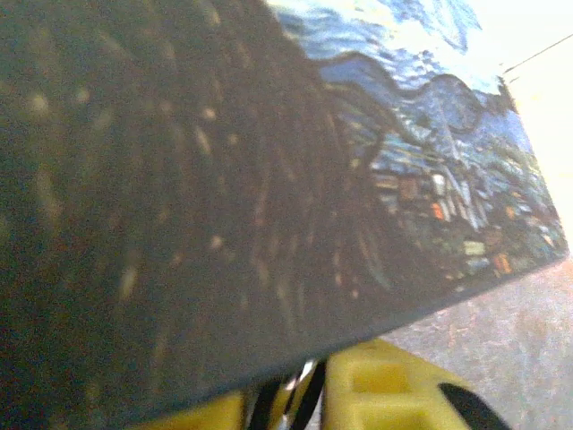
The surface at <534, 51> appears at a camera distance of 564 mm.
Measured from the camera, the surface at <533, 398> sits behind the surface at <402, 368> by 164 mm.
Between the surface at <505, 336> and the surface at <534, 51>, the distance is 542 mm.
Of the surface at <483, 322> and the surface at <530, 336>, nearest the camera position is the surface at <483, 322>.
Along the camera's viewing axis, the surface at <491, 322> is 229 mm out.
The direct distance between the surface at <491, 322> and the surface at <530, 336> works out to 66 mm.
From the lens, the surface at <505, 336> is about 236 mm away.
